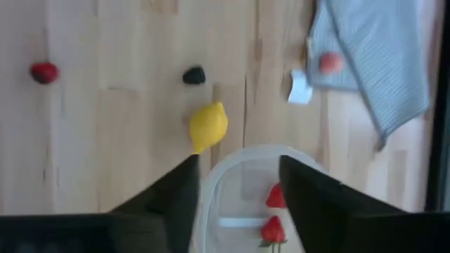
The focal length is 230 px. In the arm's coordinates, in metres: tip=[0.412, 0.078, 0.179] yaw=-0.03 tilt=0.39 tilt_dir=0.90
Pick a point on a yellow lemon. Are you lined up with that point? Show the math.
Yellow lemon: pixel (208, 123)
Where the gripper would land: (200, 134)
Offset right in the image ~ 0.009 m
Offset up in the image ~ 0.013 m
Image right, in the arm's axes = (cos(yaw), sin(yaw)) = (cos(-0.03), sin(-0.03)) = (1.000, -0.030)
Image up, in the arm's axes = (-sin(yaw), cos(yaw)) = (0.030, 1.000)
Move = offset right * image right + offset up * image up = 0.009 * (1.000, -0.030) + 0.013 * (0.030, 1.000) = (0.009, 0.013) m
Target = tip + move = (0.412, 0.078) + (0.009, 0.013) = (0.421, 0.091) m
Length of the move = sqrt(0.009**2 + 0.013**2) = 0.016 m
Lined up (within 0.02 m)? 0.016 < 0.02, so yes
